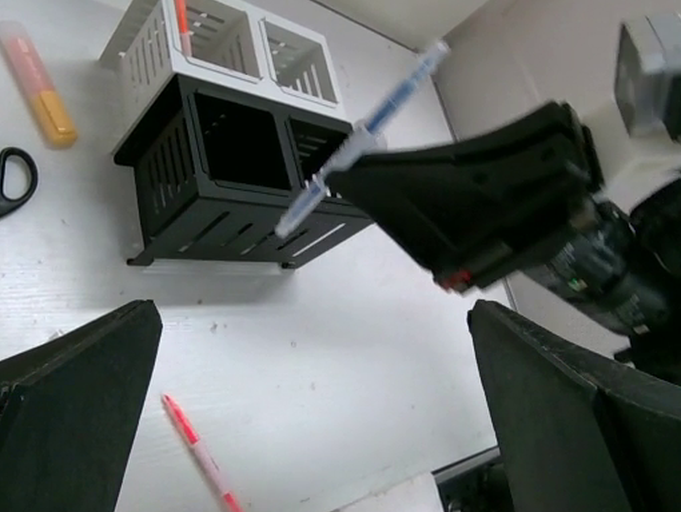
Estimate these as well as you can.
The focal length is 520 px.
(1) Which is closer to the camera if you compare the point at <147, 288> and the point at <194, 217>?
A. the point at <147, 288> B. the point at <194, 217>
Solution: B. the point at <194, 217>
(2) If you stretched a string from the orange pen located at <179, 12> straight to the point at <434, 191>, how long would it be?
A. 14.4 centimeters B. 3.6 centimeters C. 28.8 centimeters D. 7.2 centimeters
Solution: C. 28.8 centimeters
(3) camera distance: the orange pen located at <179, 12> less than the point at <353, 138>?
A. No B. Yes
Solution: A. No
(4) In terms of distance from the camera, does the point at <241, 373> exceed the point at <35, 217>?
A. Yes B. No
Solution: A. Yes
